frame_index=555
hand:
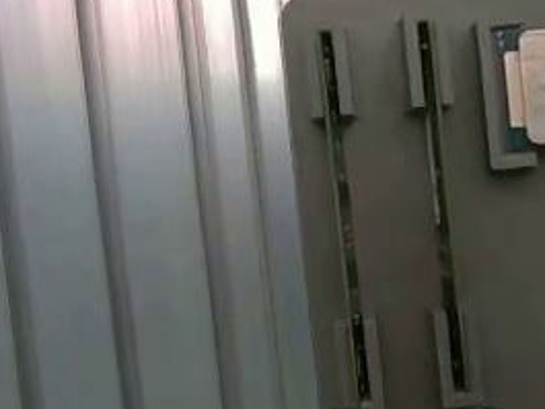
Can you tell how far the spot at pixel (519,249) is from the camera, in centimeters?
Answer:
30.5 cm.
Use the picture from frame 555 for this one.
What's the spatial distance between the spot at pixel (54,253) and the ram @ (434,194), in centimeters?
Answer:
15.1 cm.
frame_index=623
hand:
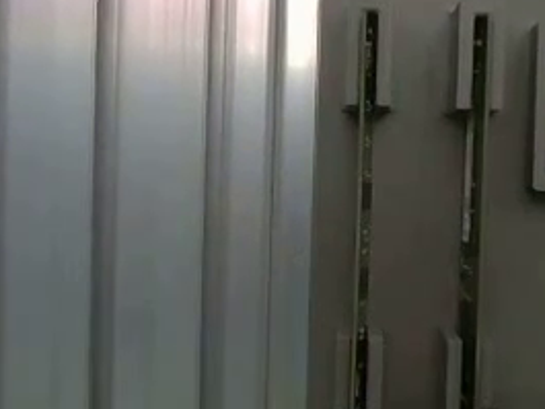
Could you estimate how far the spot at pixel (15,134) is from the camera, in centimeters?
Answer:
30.0 cm.
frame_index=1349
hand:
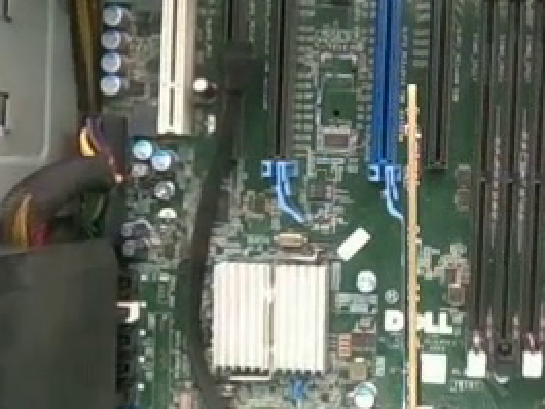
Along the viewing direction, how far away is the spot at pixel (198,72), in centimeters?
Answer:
32.5 cm.
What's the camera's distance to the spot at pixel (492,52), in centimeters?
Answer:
30.2 cm.
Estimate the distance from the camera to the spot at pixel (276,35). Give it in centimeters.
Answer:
31.6 cm.
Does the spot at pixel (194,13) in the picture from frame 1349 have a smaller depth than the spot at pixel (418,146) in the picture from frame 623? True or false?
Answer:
False.
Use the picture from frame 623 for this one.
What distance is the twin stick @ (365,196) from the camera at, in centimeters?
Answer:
27.3 cm.
